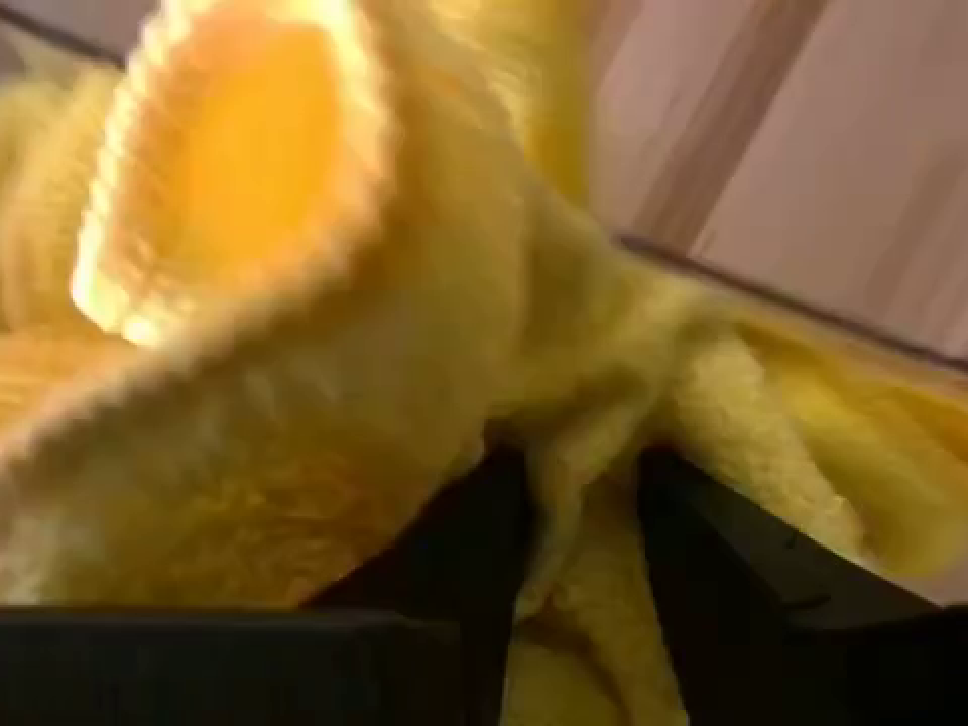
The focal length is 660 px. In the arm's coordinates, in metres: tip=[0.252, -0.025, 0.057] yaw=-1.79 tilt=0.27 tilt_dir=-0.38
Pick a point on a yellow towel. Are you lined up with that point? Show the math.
Yellow towel: at (351, 289)
Spot straight below the gripper: (589, 483)
Offset right in the picture ≈ -0.032 m
Offset up in the picture ≈ 0.031 m
Picture right, in the arm's axes = (cos(yaw), sin(yaw)) = (cos(-1.79), sin(-1.79)) = (-0.217, -0.976)
Picture up, in the arm's axes = (-sin(yaw), cos(yaw)) = (0.976, -0.217)
Move = offset right × picture right + offset up × picture up = -0.032 × (-0.217, -0.976) + 0.031 × (0.976, -0.217) = (0.037, 0.025) m
Goal = tip + move = (0.252, -0.025) + (0.037, 0.025) = (0.289, 0.000) m
Distance to move = √(0.037² + 0.025²) = 0.045 m
Lined up (within 0.02 m)? 0.045 ≥ 0.02, so no
